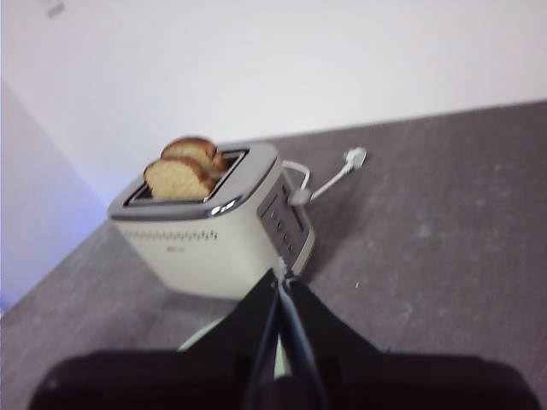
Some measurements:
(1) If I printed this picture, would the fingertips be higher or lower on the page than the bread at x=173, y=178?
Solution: lower
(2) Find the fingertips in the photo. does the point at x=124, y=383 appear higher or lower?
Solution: lower
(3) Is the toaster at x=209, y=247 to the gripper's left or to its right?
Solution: left
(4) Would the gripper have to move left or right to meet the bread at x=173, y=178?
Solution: left
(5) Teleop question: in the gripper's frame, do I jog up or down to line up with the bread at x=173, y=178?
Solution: down
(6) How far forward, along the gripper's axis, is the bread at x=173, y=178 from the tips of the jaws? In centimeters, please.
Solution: 35.5 centimeters
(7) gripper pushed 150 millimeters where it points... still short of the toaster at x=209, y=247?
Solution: yes
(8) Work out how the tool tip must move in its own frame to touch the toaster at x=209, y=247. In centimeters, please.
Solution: 8.5 centimeters to the left, then 14.6 centimeters down, then 30.1 centimeters forward
